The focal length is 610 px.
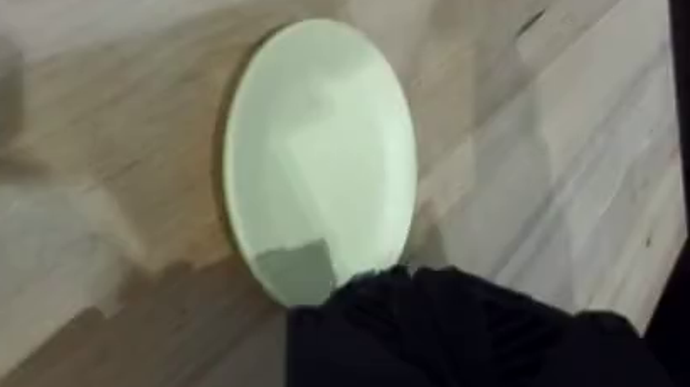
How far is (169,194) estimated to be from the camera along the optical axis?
7.52 inches

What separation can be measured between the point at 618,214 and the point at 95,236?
49.9 centimetres

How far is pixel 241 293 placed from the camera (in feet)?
0.704

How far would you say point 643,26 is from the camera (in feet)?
2.008

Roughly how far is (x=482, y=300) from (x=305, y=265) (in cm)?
7.7

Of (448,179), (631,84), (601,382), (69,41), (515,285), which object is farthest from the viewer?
(631,84)

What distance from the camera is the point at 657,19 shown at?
2.125 feet

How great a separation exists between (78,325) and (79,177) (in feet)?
0.138

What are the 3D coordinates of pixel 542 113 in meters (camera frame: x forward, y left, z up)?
(0.430, -0.129, 0.052)

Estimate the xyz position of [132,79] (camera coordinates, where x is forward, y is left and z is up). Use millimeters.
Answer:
(182, 64, 34)

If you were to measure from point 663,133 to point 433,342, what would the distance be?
60.1 cm

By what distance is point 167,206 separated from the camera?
190 mm

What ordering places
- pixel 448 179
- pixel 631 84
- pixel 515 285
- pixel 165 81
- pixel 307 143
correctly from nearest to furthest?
1. pixel 165 81
2. pixel 307 143
3. pixel 448 179
4. pixel 515 285
5. pixel 631 84

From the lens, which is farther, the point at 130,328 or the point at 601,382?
the point at 130,328

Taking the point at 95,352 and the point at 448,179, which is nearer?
the point at 95,352

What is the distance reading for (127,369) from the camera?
177mm

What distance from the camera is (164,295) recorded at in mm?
188

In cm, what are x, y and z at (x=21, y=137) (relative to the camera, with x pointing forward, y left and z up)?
(15.4, 8.5, 1.5)

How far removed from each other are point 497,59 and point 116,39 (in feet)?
0.829

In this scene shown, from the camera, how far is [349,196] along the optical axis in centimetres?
25.5

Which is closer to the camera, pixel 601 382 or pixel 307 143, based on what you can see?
pixel 601 382

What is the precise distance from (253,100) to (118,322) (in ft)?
0.285

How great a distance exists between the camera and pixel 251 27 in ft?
0.725
